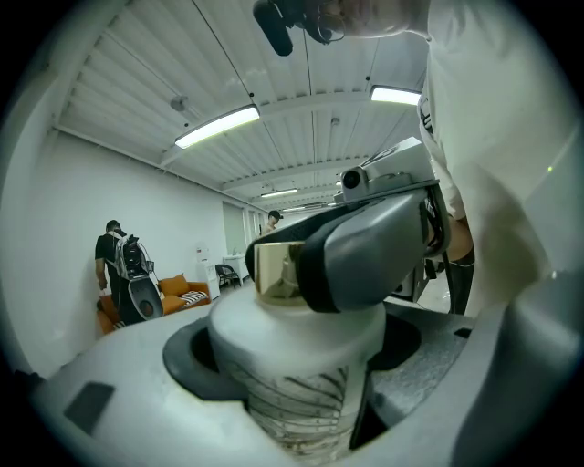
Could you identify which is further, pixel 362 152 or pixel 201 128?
pixel 362 152

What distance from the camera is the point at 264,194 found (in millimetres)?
4327

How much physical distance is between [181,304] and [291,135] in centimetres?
330.6

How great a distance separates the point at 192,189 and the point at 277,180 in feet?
7.64

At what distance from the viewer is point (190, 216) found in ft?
8.74

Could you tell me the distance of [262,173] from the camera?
136.16 inches

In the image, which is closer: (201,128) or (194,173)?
(201,128)

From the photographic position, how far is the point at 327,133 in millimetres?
2149

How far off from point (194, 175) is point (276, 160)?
196.3 cm

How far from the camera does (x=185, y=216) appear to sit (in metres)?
2.54

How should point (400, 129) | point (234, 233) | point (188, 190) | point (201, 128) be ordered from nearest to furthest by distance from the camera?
point (201, 128) < point (400, 129) < point (188, 190) < point (234, 233)

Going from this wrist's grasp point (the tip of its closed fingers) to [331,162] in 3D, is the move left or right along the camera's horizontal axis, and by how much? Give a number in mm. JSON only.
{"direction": "right", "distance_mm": 952}

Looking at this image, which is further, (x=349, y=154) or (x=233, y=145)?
(x=349, y=154)

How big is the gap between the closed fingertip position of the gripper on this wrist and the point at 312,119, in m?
2.51

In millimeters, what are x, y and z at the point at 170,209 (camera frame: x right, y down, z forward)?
(-2432, -479, 2146)

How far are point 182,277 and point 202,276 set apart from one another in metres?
0.48

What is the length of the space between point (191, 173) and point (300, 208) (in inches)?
130.95

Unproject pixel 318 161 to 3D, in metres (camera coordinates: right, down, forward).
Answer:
(0.633, -1.803, 3.184)

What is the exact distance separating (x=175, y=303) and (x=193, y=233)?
1666 millimetres

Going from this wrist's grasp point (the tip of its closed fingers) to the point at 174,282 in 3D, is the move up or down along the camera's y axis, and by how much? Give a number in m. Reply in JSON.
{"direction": "down", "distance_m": 0.808}

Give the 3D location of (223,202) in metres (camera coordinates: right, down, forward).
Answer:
(-2.267, -1.016, 4.070)

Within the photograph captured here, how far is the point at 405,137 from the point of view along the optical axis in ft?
6.87

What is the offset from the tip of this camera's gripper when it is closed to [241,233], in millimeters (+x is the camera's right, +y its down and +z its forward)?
(-2018, -37, 4967)

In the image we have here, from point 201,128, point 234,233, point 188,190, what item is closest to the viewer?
point 201,128

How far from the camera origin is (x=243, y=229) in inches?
206.82

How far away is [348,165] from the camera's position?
3.13m

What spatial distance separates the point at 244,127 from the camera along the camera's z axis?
5.758ft
